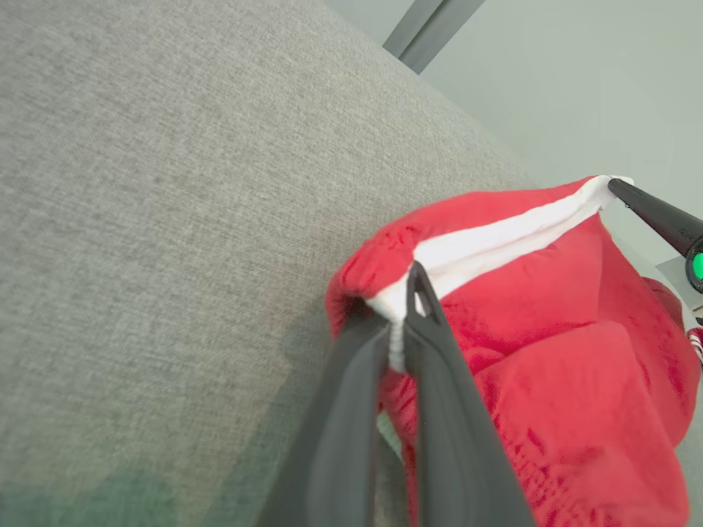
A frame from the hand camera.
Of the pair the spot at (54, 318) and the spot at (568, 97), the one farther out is the spot at (568, 97).
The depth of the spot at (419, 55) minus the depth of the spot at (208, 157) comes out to 412 millimeters.
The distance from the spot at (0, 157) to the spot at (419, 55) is 572 millimeters.
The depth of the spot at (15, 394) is 76 millimeters.
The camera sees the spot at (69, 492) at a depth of 74 millimeters.
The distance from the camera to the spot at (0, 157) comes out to 91 millimeters.
